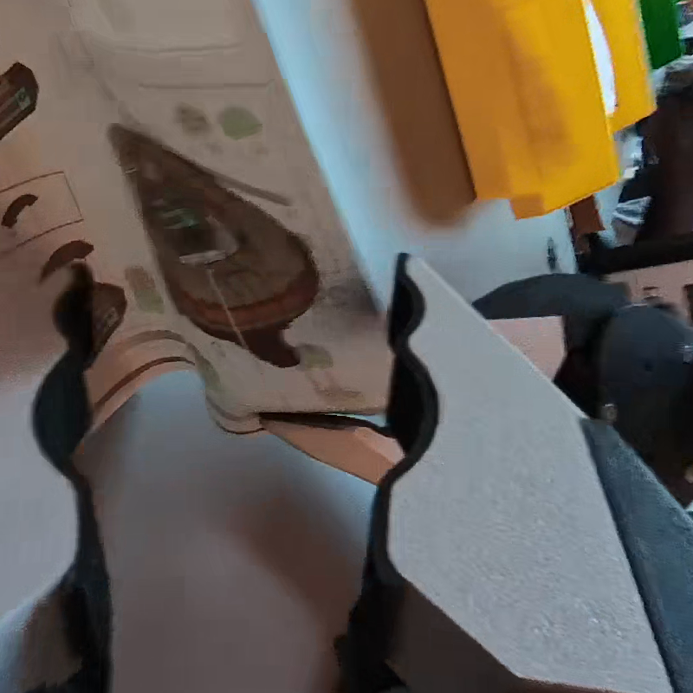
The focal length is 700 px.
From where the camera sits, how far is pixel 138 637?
23.8 centimetres

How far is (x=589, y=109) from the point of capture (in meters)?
0.488

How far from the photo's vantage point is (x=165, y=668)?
0.249 metres

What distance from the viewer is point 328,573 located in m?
0.344
